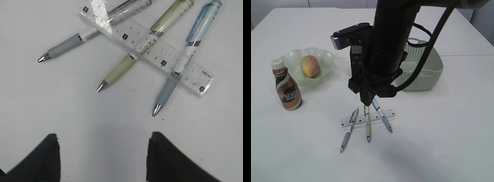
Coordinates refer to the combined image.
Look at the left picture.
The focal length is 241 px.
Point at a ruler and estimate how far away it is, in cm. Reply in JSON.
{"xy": [161, 58], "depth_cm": 26.4}
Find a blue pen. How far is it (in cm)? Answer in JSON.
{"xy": [168, 86], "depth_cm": 26.8}
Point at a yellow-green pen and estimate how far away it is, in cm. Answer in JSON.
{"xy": [119, 67], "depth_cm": 26.8}
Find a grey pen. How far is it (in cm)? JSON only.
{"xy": [75, 42], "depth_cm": 26.6}
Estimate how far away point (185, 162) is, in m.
0.089
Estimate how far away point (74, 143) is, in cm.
29.6
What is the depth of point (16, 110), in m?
0.293
